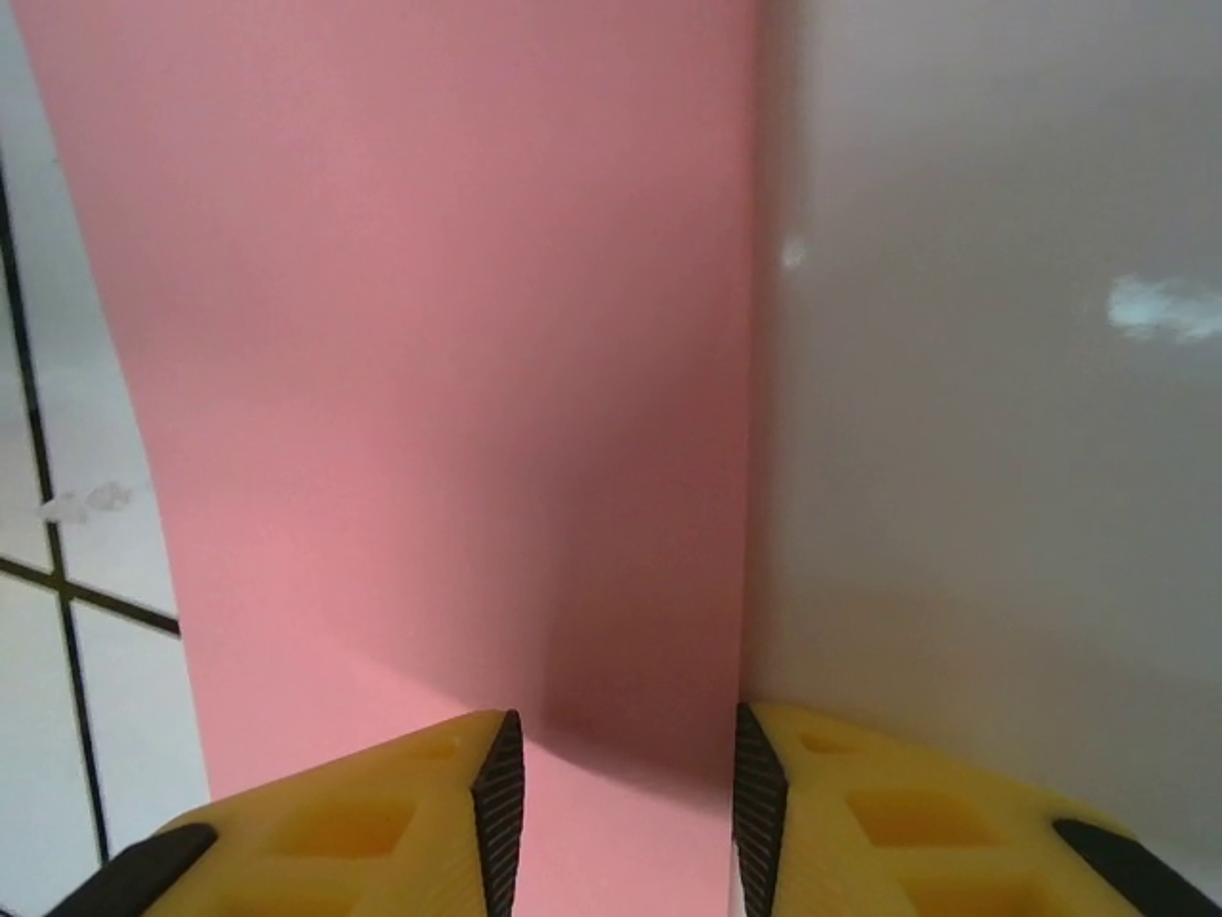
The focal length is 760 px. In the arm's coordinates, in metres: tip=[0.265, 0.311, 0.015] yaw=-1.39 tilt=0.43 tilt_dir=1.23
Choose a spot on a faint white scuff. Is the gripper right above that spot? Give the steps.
Faint white scuff: pixel (1177, 310)
Going straight down, the gripper lands at: (642, 720)
Error right in the image ≈ 0.050 m
Error up in the image ≈ 0.053 m
Image right, in the arm's axes = (cos(yaw), sin(yaw)) = (cos(-1.39), sin(-1.39)) = (0.180, -0.984)
Image up, in the arm's axes = (-sin(yaw), cos(yaw)) = (0.984, 0.180)
Move = error right · image right + error up · image up = 0.050 · (0.180, -0.984) + 0.053 · (0.984, 0.180) = (0.061, -0.040) m
Goal = tip + move = (0.265, 0.311) + (0.061, -0.040) = (0.326, 0.271) m
Length of the move = √(0.061² + (-0.040)²) = 0.073 m
Lined up (within 0.02 m)? 0.073 ≥ 0.02, so no
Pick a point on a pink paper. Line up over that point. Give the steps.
Pink paper: pixel (422, 247)
Going straight down, the gripper lands at: (642, 720)
Error right in the image ≈ -0.027 m
Error up in the image ≈ 0.060 m
Image right, in the arm's axes = (cos(yaw), sin(yaw)) = (cos(-1.39), sin(-1.39)) = (0.180, -0.984)
Image up, in the arm's axes = (-sin(yaw), cos(yaw)) = (0.984, 0.180)
Move = error right · image right + error up · image up = -0.027 · (0.180, -0.984) + 0.060 · (0.984, 0.180) = (0.054, 0.037) m
Goal = tip + move = (0.265, 0.311) + (0.054, 0.037) = (0.319, 0.348) m
Length of the move = √(0.054² + 0.037²) = 0.065 m
Lined up before moving (within 0.02 m)? 0.065 ≥ 0.02, so no
